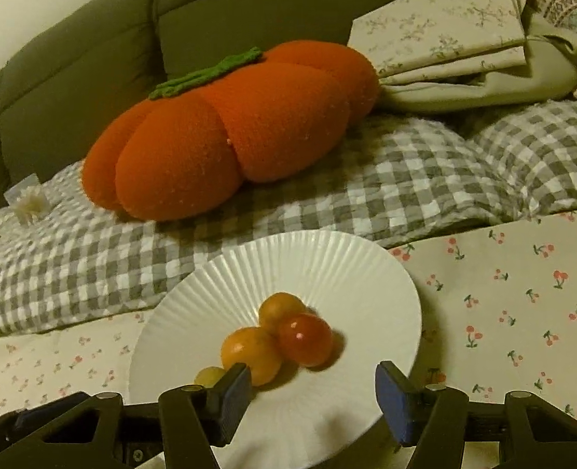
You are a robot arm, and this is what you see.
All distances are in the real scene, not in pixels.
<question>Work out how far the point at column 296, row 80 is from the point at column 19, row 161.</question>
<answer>95.6cm.</answer>
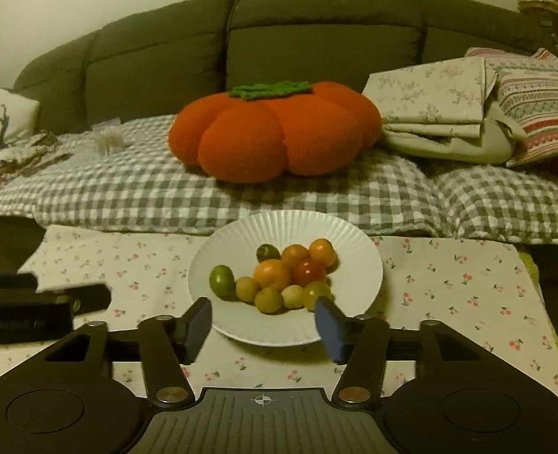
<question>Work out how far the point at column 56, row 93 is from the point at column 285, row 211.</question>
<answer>114.8cm.</answer>
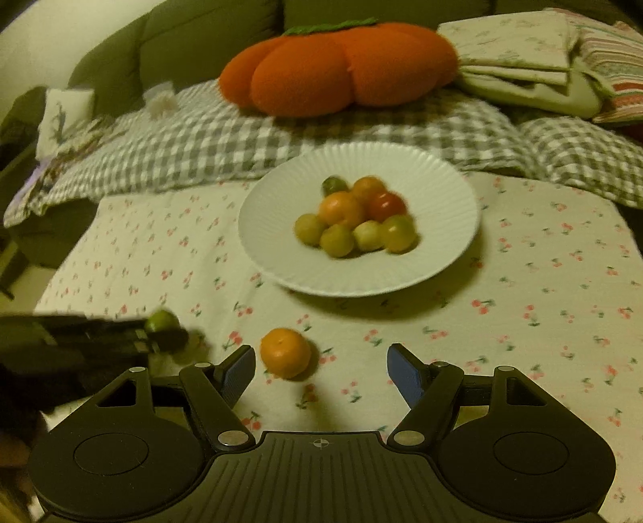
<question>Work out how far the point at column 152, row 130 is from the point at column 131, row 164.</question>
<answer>8.4cm.</answer>
